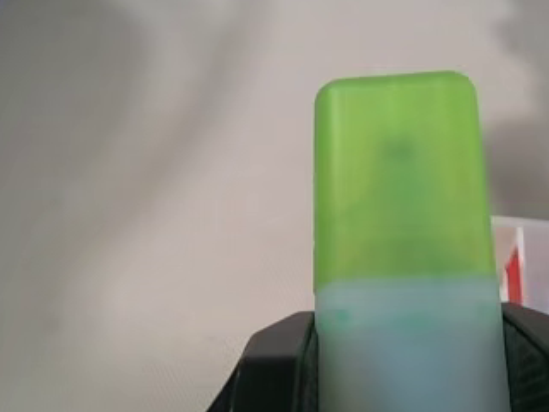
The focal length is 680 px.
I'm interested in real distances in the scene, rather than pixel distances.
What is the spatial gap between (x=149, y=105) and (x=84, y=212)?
40mm

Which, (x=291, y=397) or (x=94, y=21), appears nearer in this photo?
(x=291, y=397)

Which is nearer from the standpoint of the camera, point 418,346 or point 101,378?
point 418,346

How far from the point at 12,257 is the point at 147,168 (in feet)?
0.13

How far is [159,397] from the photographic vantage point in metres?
0.14

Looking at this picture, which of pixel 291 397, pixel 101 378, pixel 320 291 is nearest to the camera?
pixel 291 397

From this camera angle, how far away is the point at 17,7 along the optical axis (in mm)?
230

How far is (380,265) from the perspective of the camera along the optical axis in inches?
3.51

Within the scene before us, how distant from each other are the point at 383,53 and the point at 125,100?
0.246 feet

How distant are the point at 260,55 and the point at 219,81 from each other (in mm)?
15

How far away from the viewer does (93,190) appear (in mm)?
176

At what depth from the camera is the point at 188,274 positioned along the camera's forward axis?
0.16 metres

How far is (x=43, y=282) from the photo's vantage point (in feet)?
0.52

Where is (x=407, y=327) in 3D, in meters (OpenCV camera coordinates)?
(0.017, 0.015, 0.084)

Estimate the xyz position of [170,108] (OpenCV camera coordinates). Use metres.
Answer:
(-0.028, -0.026, 0.194)

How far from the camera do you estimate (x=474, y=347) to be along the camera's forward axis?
0.08m

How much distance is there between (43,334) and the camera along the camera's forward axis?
15.0 centimetres

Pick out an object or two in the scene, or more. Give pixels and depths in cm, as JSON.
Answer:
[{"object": "green-capped marker", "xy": [401, 370], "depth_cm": 8.1}]
